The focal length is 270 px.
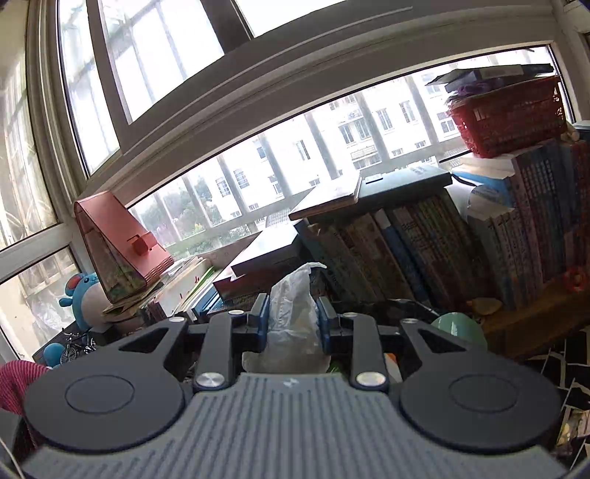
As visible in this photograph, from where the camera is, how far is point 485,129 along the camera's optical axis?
11.51 inches

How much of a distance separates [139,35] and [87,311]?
763mm

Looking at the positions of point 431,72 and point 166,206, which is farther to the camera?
point 166,206

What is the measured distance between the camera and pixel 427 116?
48.5 centimetres

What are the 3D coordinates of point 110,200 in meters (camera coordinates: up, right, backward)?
(0.079, -0.410, -0.518)

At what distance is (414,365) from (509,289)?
0.368m

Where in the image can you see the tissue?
(292, 313)

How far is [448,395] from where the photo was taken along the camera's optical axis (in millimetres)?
46

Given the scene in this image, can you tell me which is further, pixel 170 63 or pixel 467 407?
pixel 170 63

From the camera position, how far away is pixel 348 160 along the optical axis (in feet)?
1.817

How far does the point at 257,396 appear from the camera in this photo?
0.051 meters

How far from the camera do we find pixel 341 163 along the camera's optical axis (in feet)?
1.835

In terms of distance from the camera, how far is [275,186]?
0.605 metres

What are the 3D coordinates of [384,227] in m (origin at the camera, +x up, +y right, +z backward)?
(0.012, 0.127, -0.366)

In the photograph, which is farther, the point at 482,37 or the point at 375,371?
the point at 482,37

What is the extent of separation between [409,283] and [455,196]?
14.5 cm

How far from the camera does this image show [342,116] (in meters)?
0.524

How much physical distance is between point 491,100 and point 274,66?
1.127ft
